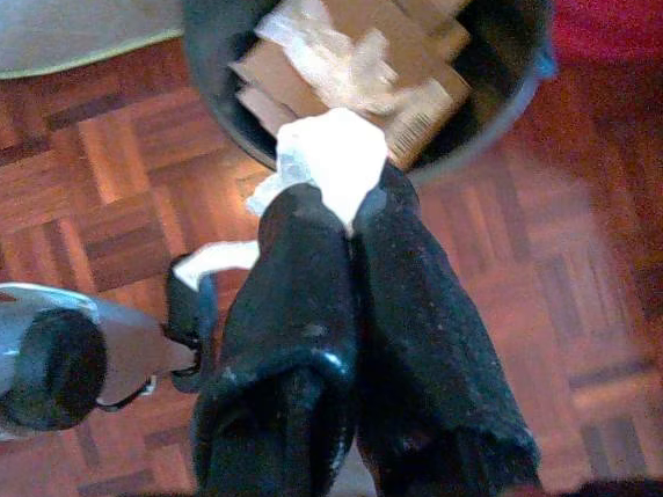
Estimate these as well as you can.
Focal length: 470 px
1. Report the depth value at the spot at <553, 360>. In centimeters, please.
65.7 cm
2. What distance is the spot at <107, 320> from the camera at? In centimeters, please.
37.9 cm
3. Check: the spot at <181, 261> nearer than 30 cm to camera?
no
4. In terms of distance from the camera, does the spot at <399, 178> exceed the spot at <334, 470>?
yes
5. For this image, determine the depth of the spot at <649, 330>. In centimeters, please.
63.9 cm
6. Tell me the distance between the spot at <107, 320> and the spot at <553, 360>. In centimeters, please.
57.8 cm
